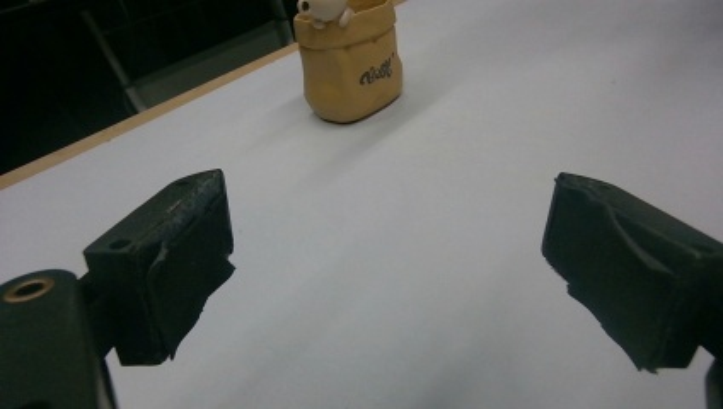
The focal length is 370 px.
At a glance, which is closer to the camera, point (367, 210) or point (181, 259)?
point (181, 259)

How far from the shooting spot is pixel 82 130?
1.420 meters

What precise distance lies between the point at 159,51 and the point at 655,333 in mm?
1864

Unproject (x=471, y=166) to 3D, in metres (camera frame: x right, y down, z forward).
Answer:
(0.069, -0.024, 0.230)

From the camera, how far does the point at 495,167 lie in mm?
225

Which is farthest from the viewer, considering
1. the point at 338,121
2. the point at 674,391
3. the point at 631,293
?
the point at 338,121

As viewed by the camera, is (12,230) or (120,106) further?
(120,106)

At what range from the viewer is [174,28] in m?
1.564

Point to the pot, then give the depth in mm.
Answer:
(350, 65), 270 mm

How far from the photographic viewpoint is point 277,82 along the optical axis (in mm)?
405

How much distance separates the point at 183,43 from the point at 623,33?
5.610ft

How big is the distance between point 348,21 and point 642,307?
0.243 meters

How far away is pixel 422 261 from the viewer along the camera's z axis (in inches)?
7.12

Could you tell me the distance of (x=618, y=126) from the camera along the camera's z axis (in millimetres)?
234

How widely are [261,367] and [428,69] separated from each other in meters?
0.302

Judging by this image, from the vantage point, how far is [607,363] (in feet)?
0.429

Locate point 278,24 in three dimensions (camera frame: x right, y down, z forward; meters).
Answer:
(-0.401, -0.875, 1.790)

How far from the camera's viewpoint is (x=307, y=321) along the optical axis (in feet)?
0.546
